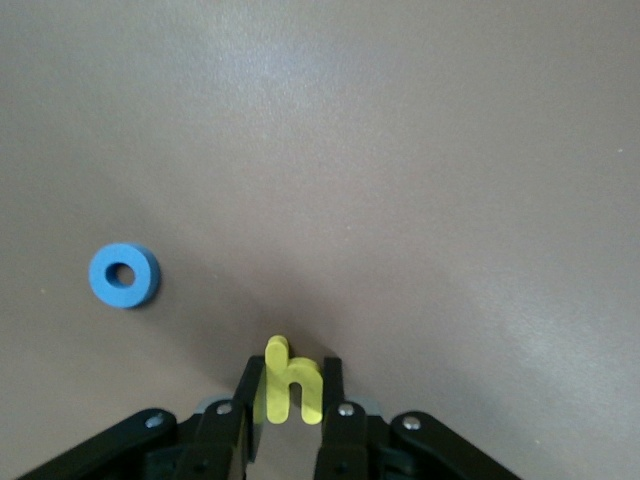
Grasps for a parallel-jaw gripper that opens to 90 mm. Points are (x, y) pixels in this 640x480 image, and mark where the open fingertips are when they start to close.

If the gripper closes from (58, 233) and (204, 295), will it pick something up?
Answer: Yes

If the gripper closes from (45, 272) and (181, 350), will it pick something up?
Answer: No

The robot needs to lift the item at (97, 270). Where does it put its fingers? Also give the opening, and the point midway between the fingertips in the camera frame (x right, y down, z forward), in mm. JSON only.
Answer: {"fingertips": [[106, 217], [146, 329]], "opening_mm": 47, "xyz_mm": [-78, 13, 153]}

